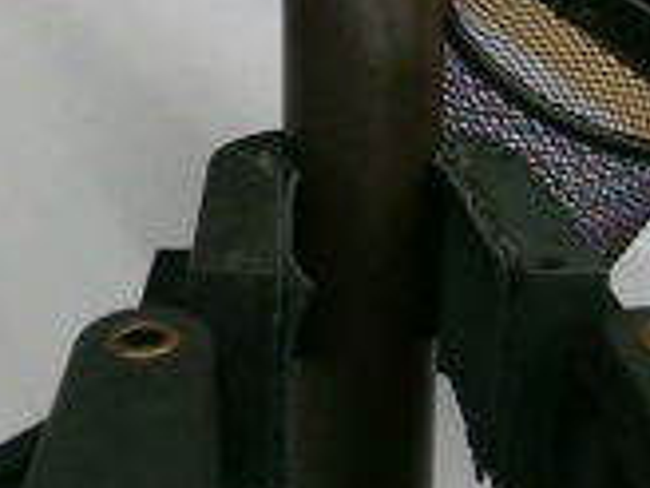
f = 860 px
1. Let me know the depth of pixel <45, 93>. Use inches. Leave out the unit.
11.3
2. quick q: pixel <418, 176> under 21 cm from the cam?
yep
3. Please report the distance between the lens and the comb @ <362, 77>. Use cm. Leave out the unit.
9.3
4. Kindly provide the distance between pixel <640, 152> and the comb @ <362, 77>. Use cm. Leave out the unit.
12.3
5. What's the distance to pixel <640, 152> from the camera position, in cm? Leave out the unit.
19.7
